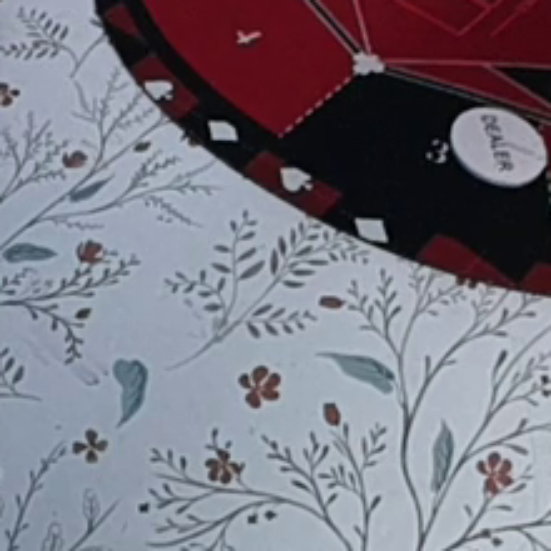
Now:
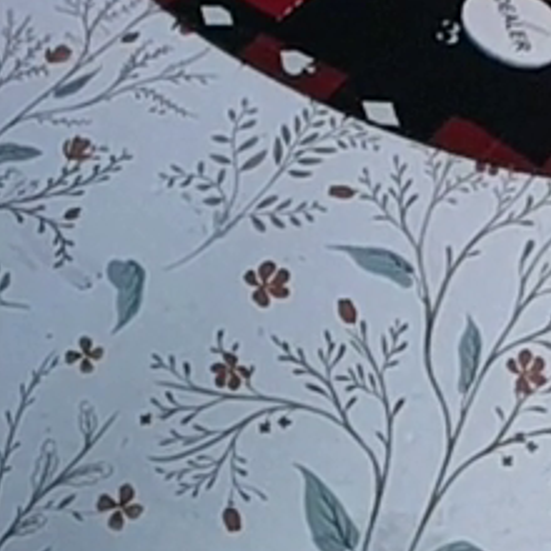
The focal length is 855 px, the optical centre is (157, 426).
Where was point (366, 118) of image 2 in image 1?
[357, 234]
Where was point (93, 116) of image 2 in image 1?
[106, 221]
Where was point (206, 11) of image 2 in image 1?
[213, 126]
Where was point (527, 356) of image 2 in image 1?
[495, 459]
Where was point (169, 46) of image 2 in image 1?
[177, 157]
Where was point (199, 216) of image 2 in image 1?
[199, 321]
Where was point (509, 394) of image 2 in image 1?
[478, 493]
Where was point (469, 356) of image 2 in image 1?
[442, 458]
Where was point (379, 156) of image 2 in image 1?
[367, 269]
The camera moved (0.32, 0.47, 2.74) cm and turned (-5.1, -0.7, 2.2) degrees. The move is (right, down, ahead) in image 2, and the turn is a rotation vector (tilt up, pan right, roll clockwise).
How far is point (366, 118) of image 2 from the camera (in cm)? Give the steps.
Match in image 1: (357, 234)
Lens distortion: too large to triangulate
Estimated depth ~ 31.0 cm
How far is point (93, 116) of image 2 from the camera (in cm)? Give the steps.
Match in image 1: (106, 221)
Lens distortion: too large to triangulate
Estimated depth ~ 32.2 cm
